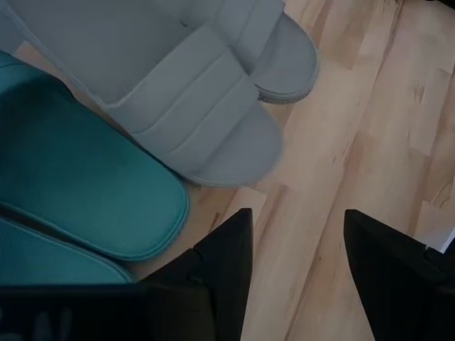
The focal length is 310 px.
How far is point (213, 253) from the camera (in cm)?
7.3
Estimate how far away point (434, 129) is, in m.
0.543
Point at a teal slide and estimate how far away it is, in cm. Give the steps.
Pixel: (60, 179)
Edge pixels: (38, 222), (85, 108)
Span in the image = √((85 − 38)² + (222 − 108)²) = 123 px
True span ≈ 9.3 cm
Distance from the camera = focal length × true span ÷ span in the image = 310 × 9.3 ÷ 123 = 23.4 cm
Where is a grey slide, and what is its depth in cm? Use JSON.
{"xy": [183, 104], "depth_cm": 22.7}
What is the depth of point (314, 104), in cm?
50.0
